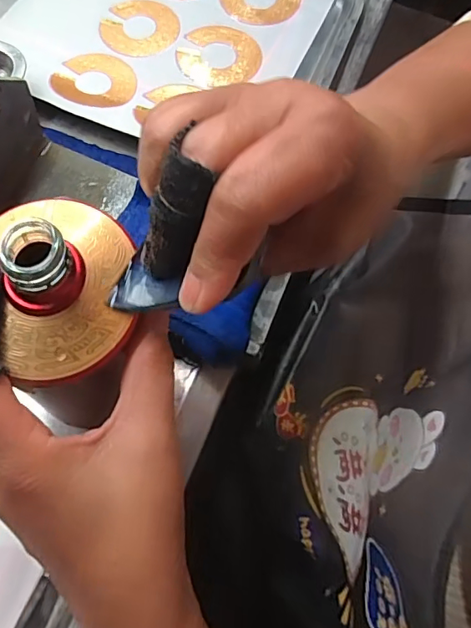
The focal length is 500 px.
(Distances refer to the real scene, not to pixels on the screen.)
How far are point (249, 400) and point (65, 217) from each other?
233 mm

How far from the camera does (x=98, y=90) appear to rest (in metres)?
0.433

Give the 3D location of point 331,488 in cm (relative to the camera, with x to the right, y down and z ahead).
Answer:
(4.6, 9.0, 34.4)

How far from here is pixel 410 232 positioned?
0.290m

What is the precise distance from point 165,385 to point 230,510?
8.72 inches

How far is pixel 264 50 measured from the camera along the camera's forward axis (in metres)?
0.488

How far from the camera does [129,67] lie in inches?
17.74

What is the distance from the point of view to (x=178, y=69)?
45.9cm

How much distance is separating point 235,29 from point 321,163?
0.412 meters

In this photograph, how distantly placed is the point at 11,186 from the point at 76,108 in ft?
0.309

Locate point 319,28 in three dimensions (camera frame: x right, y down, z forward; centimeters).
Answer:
(8.5, -30.3, 49.7)

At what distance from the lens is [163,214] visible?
0.169 meters

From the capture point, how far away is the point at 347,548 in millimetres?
333

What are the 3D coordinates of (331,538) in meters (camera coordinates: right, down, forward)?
(0.045, 0.116, 0.346)

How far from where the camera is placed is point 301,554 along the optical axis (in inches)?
14.31

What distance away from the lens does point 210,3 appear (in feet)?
1.608
